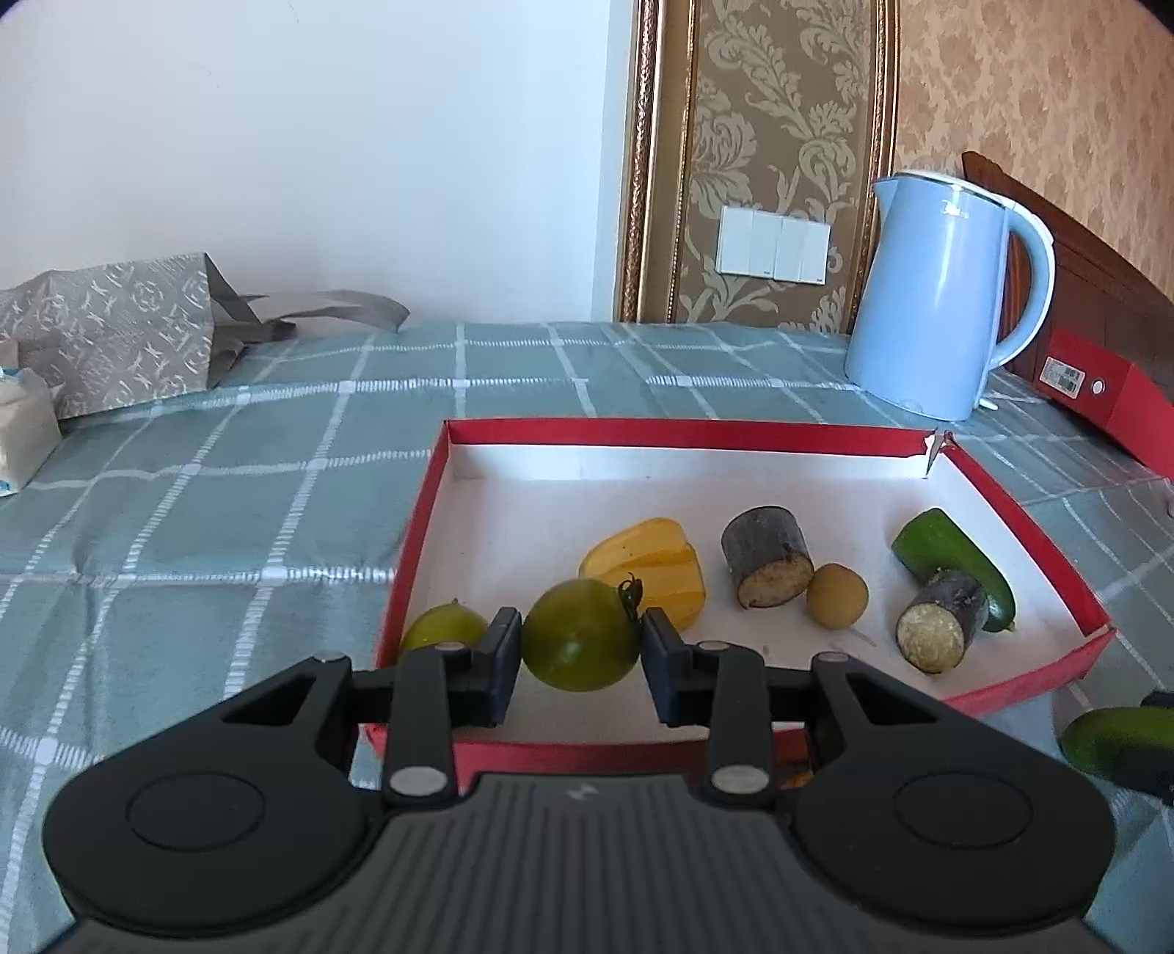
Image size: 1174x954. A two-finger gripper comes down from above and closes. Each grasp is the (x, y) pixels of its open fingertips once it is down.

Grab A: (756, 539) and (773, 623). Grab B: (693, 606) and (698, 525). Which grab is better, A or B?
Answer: A

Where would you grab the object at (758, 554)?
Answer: [[697, 549], [876, 594]]

